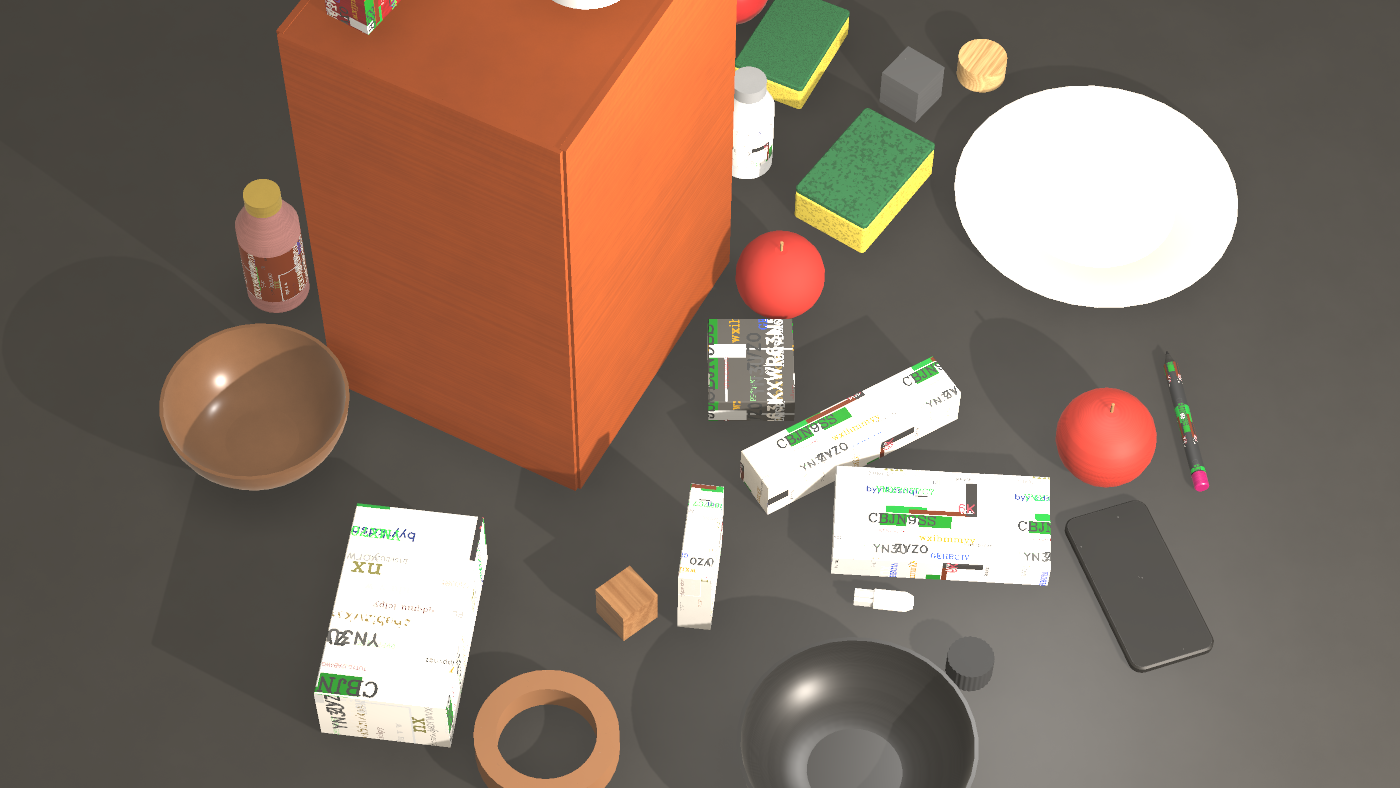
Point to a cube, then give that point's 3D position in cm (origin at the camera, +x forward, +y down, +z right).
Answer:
(911, 84), at (259.5, -26.7, 18.3)

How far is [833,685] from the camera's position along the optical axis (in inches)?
89.89

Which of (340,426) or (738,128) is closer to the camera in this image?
(340,426)

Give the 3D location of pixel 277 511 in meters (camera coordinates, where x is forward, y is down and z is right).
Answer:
(2.387, 0.093, -0.336)

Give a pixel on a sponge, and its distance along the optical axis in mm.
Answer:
(795, 46), 2630 mm

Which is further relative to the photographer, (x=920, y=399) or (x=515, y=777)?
(x=920, y=399)

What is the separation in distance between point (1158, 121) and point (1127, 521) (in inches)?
16.20

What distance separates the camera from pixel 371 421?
2.437 m

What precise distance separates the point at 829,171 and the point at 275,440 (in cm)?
51.8

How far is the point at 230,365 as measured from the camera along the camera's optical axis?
7.981 feet

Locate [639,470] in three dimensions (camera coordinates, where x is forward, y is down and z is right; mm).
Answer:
(2412, 61, -49)

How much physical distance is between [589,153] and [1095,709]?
59.1 cm

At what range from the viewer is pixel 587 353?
227.6cm

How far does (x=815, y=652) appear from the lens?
2.270 meters

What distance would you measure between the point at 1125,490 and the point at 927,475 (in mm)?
163

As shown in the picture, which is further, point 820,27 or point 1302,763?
point 820,27

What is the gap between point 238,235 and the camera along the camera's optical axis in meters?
2.432

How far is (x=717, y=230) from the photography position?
8.081 feet

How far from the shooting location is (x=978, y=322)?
2.499 m
